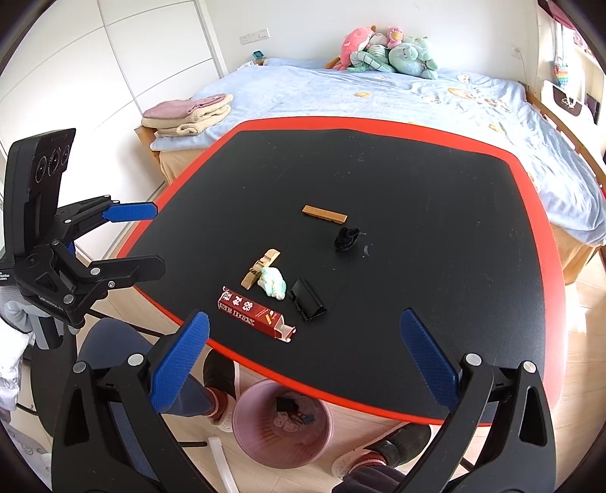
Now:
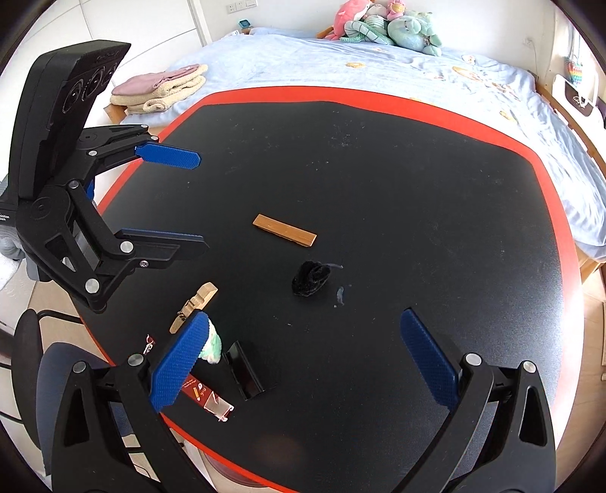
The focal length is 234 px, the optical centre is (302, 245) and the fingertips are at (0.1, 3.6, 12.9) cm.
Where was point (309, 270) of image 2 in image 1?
[345, 231]
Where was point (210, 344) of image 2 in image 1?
[278, 286]
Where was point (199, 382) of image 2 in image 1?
[271, 310]
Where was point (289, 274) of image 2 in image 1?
[331, 238]
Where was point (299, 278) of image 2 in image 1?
[339, 237]
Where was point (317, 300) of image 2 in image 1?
[351, 254]
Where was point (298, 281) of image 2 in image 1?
[339, 238]
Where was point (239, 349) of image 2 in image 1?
[303, 283]
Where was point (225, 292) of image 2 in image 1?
[286, 253]
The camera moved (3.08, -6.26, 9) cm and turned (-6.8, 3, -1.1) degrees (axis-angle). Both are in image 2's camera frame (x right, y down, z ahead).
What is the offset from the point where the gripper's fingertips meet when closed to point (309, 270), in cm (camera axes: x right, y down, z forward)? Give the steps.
In image 1: (345, 231)
Lens distortion: small
With the camera's turn undone = (345, 231) rotated by (6.8, -3, 1.1) degrees = (333, 204)
Disparity in y = 204 - 270 = -66 px
Pixels from centre = 204 - 245 = -41 px
Depth = (focal length * move down - pixels from centre * move ahead) / disparity = (234 * (-6.26) - (-41) * 9) / (-66) = (-1464.84 - (-369)) / (-66) = -1095.84 / (-66) = 16.6 cm
Right of the camera = (x - centre x) * depth / focal length = (309 - 302) * 16.6 / 234 = 0.5 cm
Down from the camera = (y - centre y) * depth / focal length = (270 - 245) * 16.6 / 234 = 1.8 cm
Offset = (right, down, depth) - fingertips = (0.5, 1.8, 16.6) - (0.1, 3.6, 12.9) = (0.4, -1.8, 3.7) cm
Between the fingers? no
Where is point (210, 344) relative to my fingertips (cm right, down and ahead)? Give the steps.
In image 1: (278, 286)
Lens distortion: too large to triangulate
Depth by eye ~ 15.2 cm
Right of the camera ~ -6.8 cm
Down from the camera ~ 7.3 cm
Offset = (right, down, depth) - fingertips = (-6.8, 7.3, 15.2) - (0.1, 3.6, 12.9) = (-6.9, 3.7, 2.3) cm
Between the fingers? no
